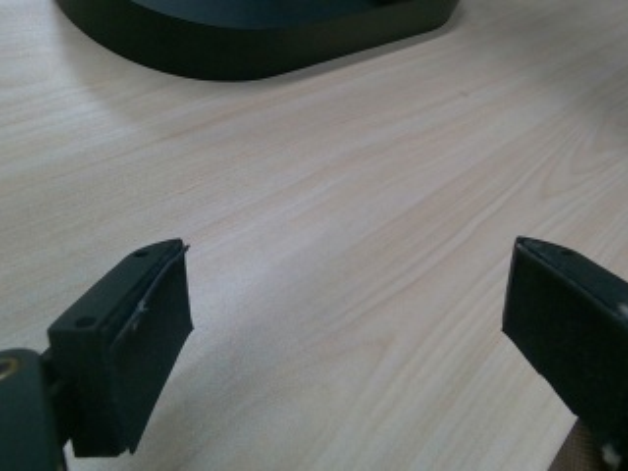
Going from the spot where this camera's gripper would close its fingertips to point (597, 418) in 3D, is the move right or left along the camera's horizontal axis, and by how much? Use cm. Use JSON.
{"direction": "right", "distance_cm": 4.0}

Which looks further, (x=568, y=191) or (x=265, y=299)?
(x=568, y=191)

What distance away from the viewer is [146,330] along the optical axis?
0.076 meters

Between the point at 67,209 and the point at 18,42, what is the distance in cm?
9.2

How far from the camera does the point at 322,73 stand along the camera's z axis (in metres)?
0.237

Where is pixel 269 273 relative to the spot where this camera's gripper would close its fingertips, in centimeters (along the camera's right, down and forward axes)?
(-2.4, 0.7, 4.8)

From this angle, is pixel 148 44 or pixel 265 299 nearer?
pixel 265 299

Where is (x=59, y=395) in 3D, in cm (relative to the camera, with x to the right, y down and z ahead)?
(-3.8, 2.4, 6.2)

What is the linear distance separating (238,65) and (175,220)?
89 millimetres

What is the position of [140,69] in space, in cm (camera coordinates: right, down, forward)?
(-8.1, -7.8, 19.7)

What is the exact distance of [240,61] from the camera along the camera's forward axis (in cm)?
20.3

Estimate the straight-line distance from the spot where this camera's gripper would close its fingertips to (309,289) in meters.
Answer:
0.052

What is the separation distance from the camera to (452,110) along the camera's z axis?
0.845 ft

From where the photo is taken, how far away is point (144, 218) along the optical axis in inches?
6.22

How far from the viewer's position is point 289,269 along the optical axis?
0.543 feet

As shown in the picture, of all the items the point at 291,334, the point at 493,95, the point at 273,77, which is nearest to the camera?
the point at 291,334

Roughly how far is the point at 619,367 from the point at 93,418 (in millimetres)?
83

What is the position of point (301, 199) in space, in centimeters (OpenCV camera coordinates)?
(-0.6, -1.6, 18.6)

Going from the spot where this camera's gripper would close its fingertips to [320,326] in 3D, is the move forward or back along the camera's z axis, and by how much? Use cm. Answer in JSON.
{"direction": "forward", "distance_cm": 4.3}

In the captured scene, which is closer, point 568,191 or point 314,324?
point 314,324

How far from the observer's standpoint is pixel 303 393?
0.467 ft

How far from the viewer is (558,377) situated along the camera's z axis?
0.081 m

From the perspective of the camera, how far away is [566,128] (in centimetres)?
28.8

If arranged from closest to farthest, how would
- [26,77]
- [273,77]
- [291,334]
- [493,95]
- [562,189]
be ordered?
[291,334], [26,77], [273,77], [562,189], [493,95]

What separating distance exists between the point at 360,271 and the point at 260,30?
0.118 meters

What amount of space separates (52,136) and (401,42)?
218mm
